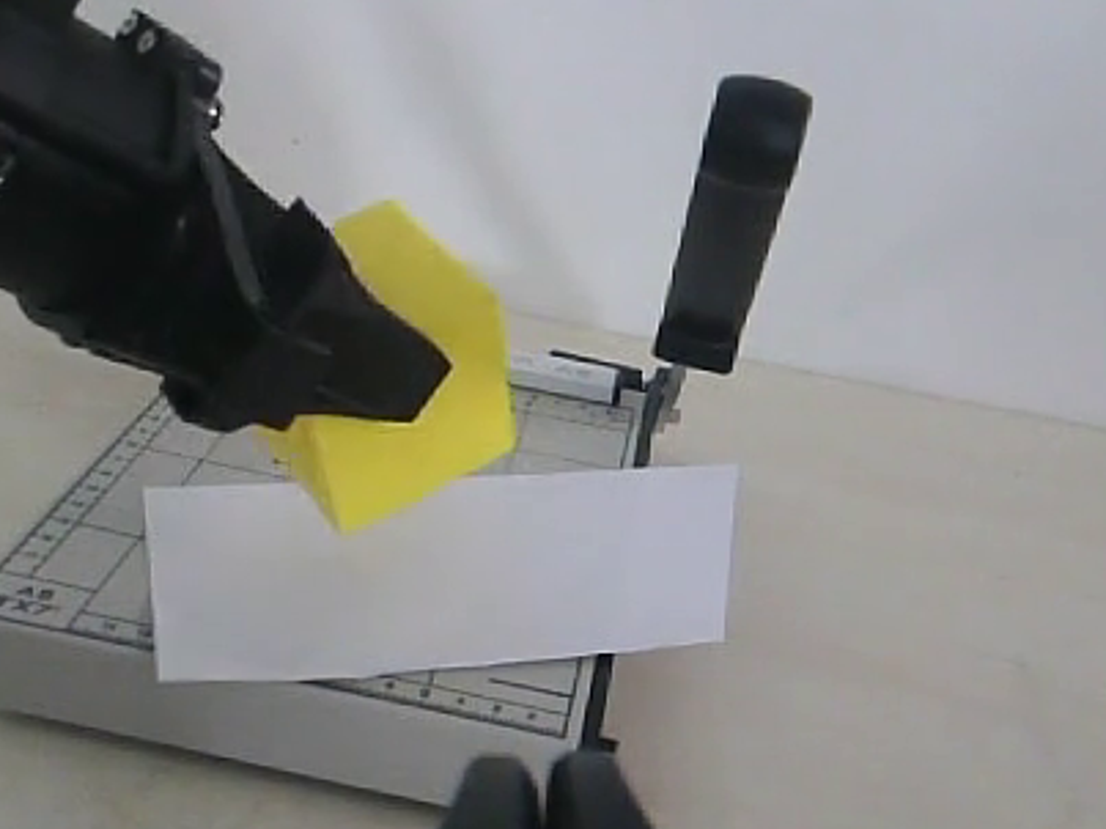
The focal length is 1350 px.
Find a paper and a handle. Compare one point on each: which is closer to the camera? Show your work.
Paper: at (533, 566), depth ≈ 42.7 cm
Handle: at (758, 122), depth ≈ 23.5 cm
Depths: 23.5 < 42.7
Closer: handle
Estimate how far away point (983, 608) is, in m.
0.516
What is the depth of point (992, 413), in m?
0.669
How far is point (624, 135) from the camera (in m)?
0.639
